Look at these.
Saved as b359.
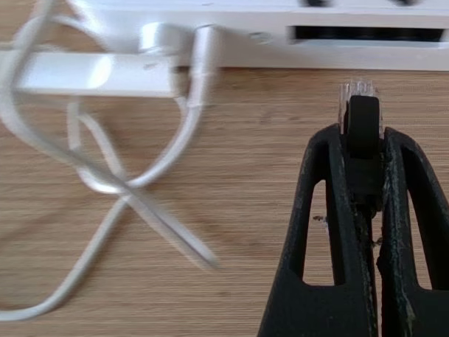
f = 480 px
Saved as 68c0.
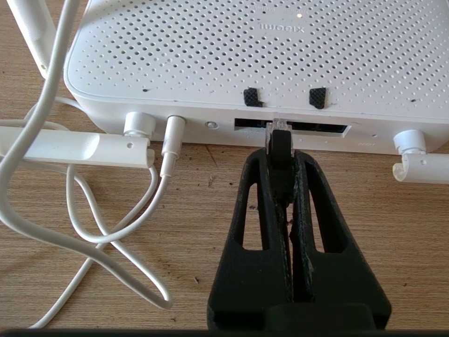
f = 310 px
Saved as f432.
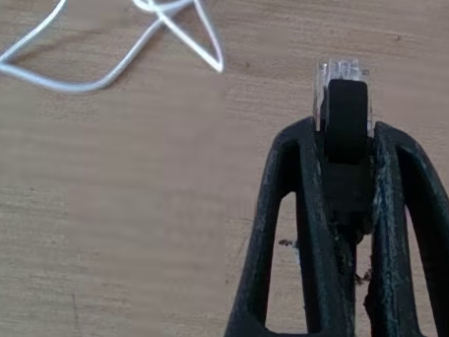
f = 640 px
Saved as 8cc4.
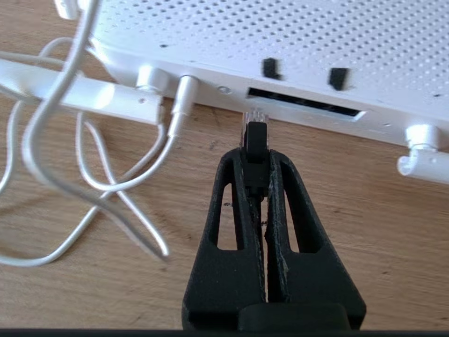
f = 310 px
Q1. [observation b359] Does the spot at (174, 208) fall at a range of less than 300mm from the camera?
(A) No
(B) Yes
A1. B

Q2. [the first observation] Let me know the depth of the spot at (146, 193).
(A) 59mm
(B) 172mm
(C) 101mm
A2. B

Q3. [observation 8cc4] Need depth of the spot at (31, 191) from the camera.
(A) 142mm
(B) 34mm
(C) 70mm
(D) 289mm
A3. A

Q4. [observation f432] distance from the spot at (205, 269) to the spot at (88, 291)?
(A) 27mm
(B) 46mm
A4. B

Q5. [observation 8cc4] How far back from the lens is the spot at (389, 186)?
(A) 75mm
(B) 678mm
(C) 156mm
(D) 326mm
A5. C

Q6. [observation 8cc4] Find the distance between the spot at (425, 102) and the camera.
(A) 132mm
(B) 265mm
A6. A

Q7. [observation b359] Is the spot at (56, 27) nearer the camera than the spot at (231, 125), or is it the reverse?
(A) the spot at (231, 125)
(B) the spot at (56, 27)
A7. A

